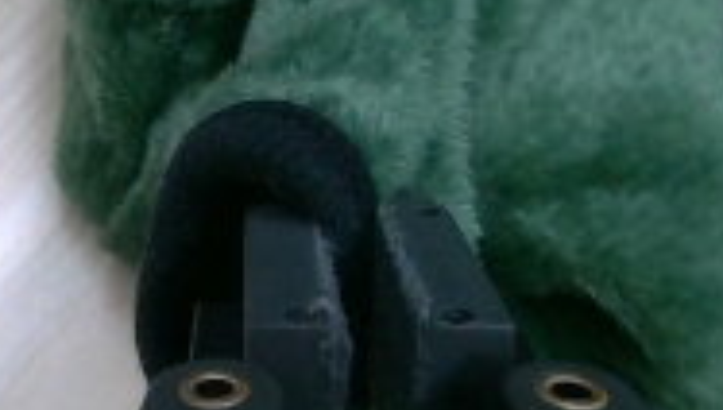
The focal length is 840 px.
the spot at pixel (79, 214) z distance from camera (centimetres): 17.4
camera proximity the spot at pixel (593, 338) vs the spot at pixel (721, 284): spot at pixel (721, 284)
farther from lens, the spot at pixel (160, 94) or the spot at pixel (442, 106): spot at pixel (160, 94)
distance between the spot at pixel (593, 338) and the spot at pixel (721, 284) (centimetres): 2.8
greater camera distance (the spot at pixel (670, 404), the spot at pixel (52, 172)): spot at pixel (52, 172)
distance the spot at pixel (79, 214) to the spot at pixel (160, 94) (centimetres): 3.4
